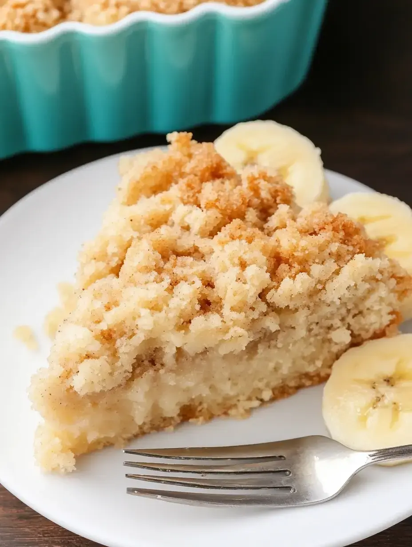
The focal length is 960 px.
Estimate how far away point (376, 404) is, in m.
0.254
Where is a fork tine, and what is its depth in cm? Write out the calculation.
Location: (219, 497)
Edges: (127, 491), (298, 502)
Size in pixels = sqrt((298 - 127)^2 + (502 - 491)^2) = 171 px
True size: about 4.3 cm
Distance from the camera = focal length * true size / size in pixels = 960 * 4.3 / 171 = 24.1 cm
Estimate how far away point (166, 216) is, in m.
0.271
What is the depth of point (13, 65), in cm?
30.9
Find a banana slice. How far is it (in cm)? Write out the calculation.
Location: (277, 156)
Edges: (227, 129), (327, 183)
Size in pixels = sqrt((327 - 227)^2 + (183 - 129)^2) = 114 px
True size: about 3.6 cm
Distance from the camera = focal length * true size / size in pixels = 960 * 3.6 / 114 = 30.3 cm
